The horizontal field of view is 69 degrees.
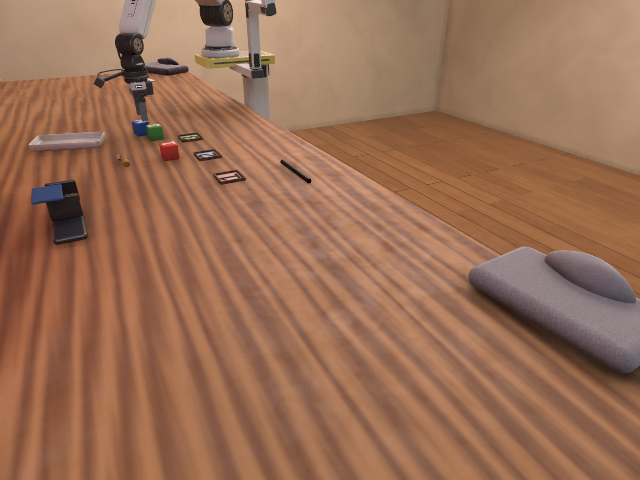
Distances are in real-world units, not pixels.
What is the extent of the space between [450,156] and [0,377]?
12.221 feet

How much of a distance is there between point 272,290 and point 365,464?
1.012ft

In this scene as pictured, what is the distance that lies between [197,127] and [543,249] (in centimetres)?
193.6

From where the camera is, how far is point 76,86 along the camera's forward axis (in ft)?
6.782

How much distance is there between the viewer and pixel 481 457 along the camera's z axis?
451 mm

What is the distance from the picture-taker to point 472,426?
48.2 cm

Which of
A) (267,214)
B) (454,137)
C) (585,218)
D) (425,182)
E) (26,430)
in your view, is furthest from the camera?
(454,137)

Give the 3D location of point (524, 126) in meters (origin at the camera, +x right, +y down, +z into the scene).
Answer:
(1.868, -1.037, 4.286)

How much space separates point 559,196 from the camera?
3144mm

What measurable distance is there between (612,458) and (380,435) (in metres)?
0.221

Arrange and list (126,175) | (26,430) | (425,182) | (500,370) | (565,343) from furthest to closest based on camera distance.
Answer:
(425,182) > (126,175) > (565,343) > (500,370) > (26,430)

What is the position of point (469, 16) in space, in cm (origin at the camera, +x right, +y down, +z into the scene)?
(145.4, -217.3, 456.1)

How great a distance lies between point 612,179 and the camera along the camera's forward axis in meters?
3.419

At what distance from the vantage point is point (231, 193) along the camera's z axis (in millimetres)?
1017

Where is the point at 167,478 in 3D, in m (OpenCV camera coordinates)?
(-0.140, 0.219, 0.431)

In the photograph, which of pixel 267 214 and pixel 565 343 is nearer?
pixel 565 343

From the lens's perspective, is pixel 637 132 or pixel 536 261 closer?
pixel 536 261

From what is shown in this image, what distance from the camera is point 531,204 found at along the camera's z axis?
3.029m

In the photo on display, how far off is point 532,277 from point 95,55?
3.747m

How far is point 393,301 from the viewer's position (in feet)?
2.204

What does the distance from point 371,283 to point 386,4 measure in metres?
4.406

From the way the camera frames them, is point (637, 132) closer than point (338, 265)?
No

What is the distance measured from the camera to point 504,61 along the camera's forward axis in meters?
4.321
